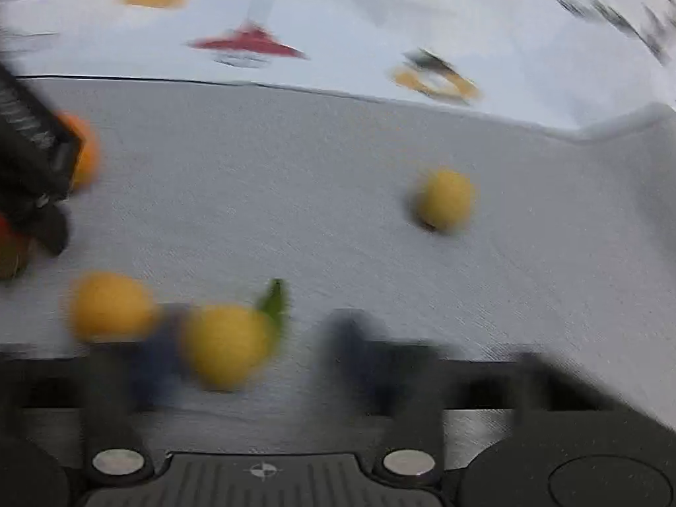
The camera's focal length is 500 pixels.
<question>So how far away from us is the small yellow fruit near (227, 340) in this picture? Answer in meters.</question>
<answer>About 0.141 meters.</answer>
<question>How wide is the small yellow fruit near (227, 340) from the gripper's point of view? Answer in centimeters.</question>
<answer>About 2.7 centimeters.</answer>
